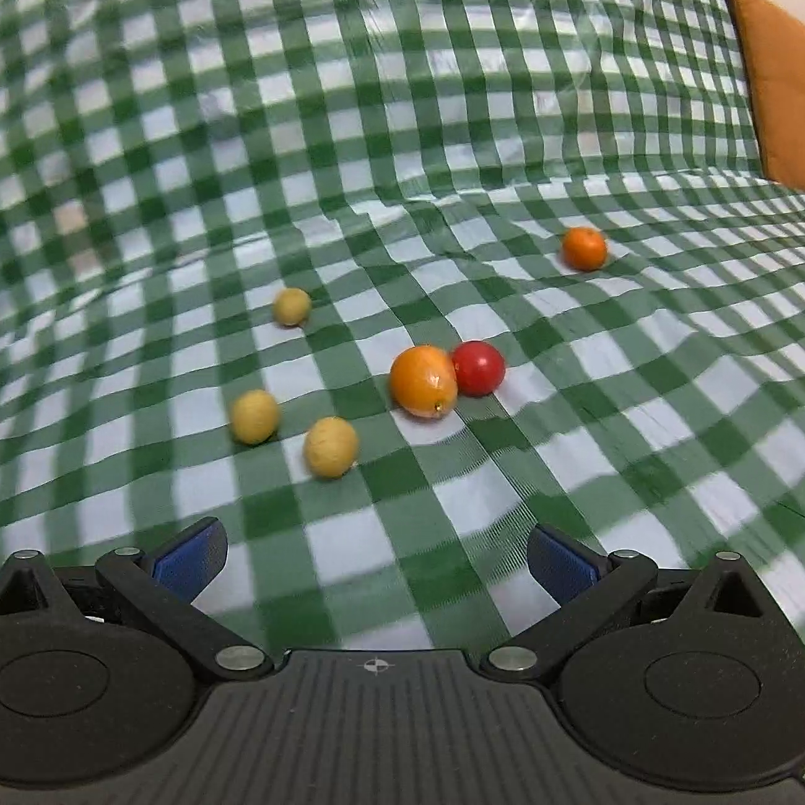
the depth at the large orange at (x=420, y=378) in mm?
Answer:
Depth: 231 millimetres.
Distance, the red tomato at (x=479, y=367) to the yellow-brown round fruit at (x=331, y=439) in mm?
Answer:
They're about 87 millimetres apart.
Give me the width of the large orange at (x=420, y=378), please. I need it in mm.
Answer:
roughly 34 millimetres
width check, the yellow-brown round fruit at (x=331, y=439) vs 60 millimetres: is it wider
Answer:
Nope.
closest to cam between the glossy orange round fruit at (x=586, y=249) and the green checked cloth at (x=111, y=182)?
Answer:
The nearer one is the glossy orange round fruit.
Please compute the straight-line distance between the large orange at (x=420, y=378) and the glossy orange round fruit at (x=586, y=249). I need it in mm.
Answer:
I get 195 millimetres.
